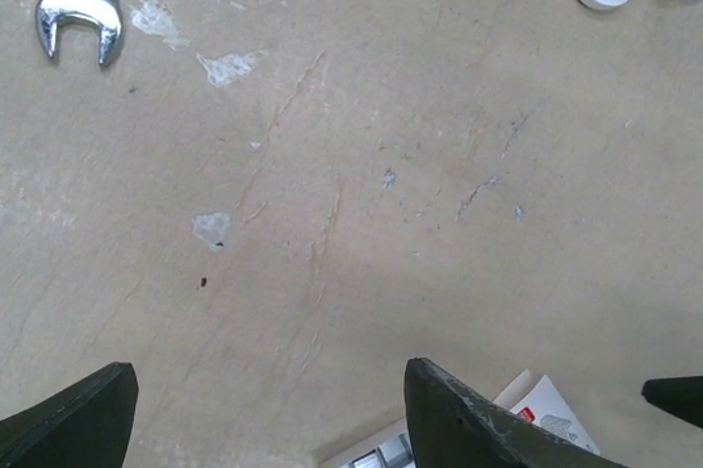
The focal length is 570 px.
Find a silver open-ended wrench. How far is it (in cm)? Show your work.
Position in the image: (80, 1)
Opposite edges: (36, 8), (118, 11)
Size in the image = √((118 − 36)² + (11 − 8)²) = 82 px
Physical size ≈ 3.1 cm
Depth = focal length × physical size / size in the image = 570 × 3.1 / 82 = 21.5 cm
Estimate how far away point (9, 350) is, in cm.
22.8
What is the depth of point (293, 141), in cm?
25.2
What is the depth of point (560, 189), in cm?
28.7
